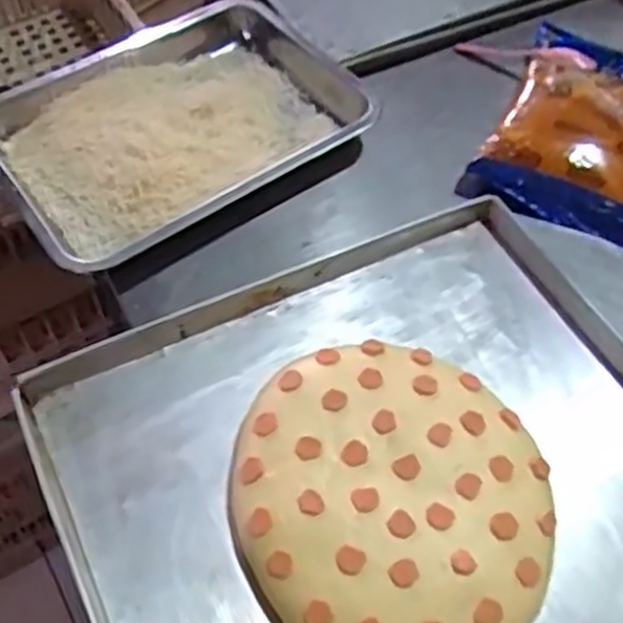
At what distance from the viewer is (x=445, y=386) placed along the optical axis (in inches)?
22.89

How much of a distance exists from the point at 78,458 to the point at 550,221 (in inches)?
18.51

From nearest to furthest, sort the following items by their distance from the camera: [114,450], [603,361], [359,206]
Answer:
[114,450]
[603,361]
[359,206]

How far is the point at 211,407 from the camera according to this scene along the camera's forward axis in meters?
0.600

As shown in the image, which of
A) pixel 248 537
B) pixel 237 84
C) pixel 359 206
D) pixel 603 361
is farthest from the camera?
pixel 237 84

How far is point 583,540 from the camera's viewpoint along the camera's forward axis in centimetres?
55.8

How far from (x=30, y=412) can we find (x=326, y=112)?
433mm

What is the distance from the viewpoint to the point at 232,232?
0.708 meters

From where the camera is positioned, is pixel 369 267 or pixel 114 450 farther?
pixel 369 267

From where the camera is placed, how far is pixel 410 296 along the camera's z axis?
0.676 meters

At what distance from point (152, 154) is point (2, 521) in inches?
30.47

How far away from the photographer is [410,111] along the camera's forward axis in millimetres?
827

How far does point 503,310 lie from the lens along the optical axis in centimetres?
66.0

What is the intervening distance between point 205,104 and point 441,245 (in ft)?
0.993

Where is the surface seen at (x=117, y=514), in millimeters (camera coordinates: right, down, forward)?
(-138, 145, 544)

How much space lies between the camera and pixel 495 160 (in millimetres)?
744

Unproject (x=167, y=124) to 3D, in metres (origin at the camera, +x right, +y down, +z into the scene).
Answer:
(-0.151, -0.196, 0.780)

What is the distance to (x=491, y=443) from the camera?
0.556m

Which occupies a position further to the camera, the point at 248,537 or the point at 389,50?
the point at 389,50

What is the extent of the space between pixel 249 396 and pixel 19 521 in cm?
82.2

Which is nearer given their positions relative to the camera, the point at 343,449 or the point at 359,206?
the point at 343,449

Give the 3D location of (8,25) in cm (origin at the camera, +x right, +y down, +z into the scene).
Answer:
(-44.9, -42.4, 109.6)

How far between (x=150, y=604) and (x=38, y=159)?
18.26 inches
